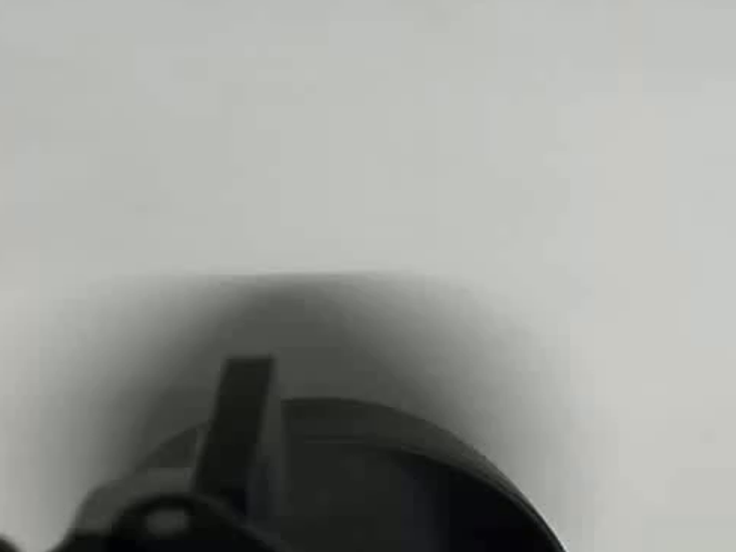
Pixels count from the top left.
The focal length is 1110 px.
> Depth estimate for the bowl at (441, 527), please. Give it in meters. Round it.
approx. 0.40 m
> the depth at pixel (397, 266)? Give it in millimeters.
approx. 375 mm
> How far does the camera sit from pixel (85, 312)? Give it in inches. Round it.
approx. 15 in
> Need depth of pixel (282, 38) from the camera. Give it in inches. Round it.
approx. 14 in
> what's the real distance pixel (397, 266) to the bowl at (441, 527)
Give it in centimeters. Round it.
approx. 10 cm
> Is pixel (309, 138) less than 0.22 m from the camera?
no
